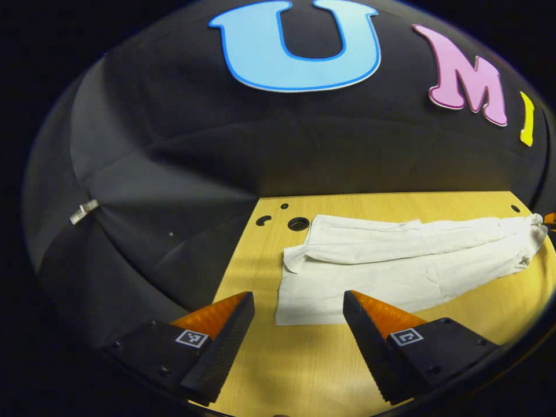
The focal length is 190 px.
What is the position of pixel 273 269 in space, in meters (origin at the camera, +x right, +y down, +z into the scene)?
(-0.012, 0.136, 0.350)

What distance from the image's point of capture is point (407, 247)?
0.304 m

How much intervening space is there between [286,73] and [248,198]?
1.367 feet

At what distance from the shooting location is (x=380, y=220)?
406mm

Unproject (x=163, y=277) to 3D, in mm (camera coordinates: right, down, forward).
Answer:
(-395, 256, 498)

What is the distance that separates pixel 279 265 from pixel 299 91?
391 millimetres

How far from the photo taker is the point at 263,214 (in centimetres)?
52.0

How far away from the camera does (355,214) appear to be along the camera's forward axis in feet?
1.460

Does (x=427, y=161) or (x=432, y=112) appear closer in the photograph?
(x=432, y=112)

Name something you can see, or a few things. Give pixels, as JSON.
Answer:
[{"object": "wooden table", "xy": [299, 371]}]

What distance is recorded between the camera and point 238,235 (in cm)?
61.7

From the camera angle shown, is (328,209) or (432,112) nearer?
(432,112)

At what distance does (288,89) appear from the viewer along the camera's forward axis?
28.5 centimetres

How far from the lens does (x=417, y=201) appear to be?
0.432m

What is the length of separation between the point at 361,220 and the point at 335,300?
0.230 metres

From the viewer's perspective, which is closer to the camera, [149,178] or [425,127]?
[425,127]

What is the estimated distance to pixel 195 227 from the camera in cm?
54.7

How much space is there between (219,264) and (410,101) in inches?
30.36
